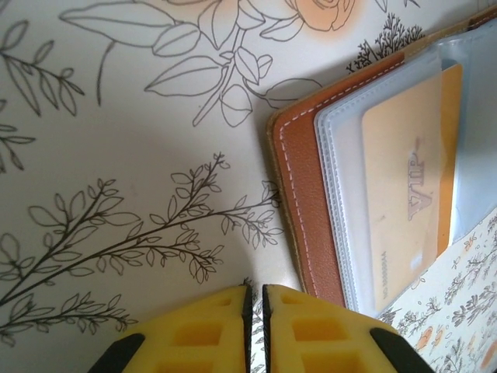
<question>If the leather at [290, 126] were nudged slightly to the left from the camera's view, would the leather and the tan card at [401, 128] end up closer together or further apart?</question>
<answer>further apart</answer>
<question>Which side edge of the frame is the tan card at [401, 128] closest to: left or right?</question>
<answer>right</answer>
